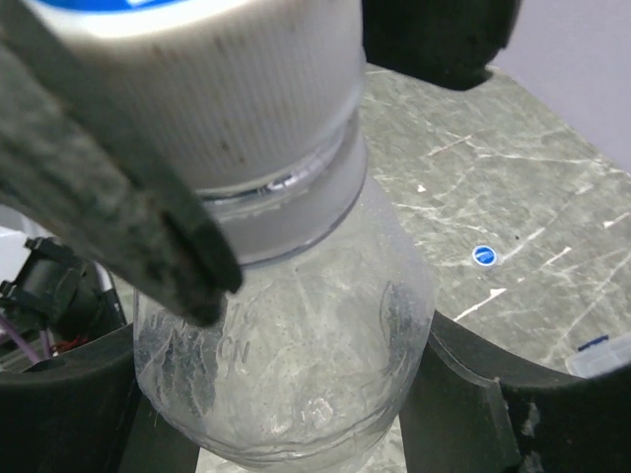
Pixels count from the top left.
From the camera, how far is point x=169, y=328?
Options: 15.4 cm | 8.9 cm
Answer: 8.9 cm
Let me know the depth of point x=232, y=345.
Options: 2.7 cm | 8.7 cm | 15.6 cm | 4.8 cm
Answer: 8.7 cm
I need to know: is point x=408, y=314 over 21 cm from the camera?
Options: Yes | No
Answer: No
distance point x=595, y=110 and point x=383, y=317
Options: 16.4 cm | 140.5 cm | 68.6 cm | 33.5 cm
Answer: 68.6 cm
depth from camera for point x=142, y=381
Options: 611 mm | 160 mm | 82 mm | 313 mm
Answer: 82 mm
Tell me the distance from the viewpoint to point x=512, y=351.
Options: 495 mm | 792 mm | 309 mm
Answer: 495 mm
